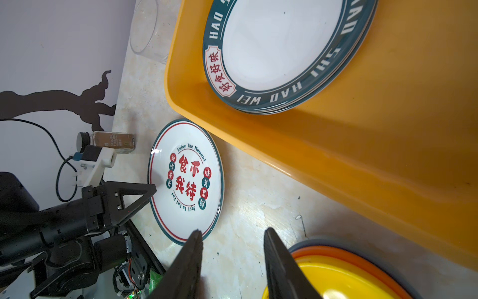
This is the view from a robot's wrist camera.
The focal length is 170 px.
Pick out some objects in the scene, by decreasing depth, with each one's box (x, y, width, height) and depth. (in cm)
1. white plate: [148, 119, 76, 126], 30.3 cm
2. clear glass cup: [130, 0, 51, 64], 24.0 cm
3. white plate: [203, 0, 174, 114], 20.6 cm
4. yellow bowl: [296, 256, 104, 43], 11.7 cm

